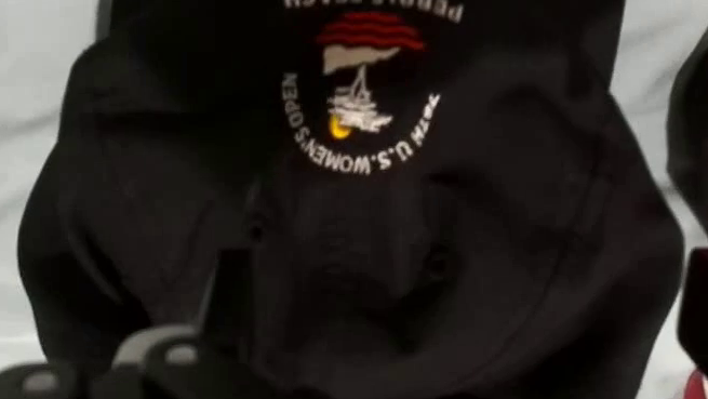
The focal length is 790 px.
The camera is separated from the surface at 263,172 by 22 cm.
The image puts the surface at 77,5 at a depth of 28 cm.
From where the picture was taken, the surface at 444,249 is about 23 cm away.
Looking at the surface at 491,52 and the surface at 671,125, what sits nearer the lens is the surface at 491,52.
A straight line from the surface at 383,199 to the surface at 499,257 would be 4 cm long.
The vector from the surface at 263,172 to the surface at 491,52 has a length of 7 cm.
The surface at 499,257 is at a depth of 23 cm.
